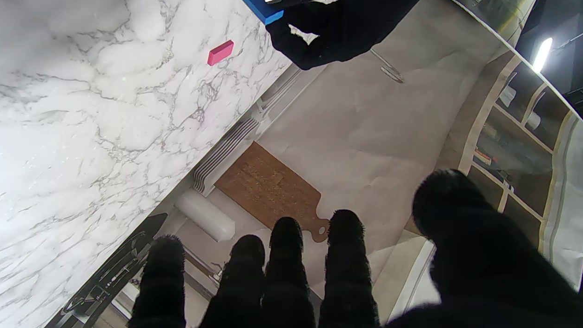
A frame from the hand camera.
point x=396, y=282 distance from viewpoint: 654 mm.
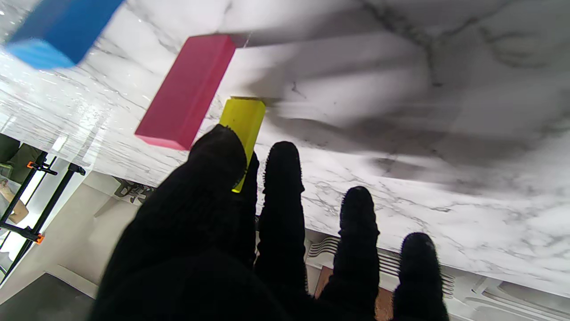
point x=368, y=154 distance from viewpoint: 133 mm.
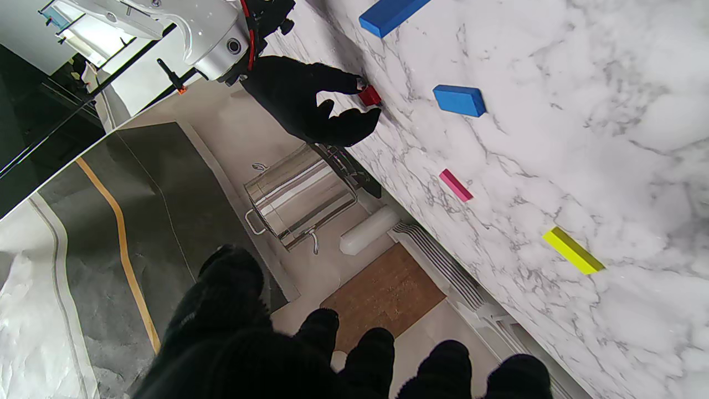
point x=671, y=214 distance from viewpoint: 149 mm.
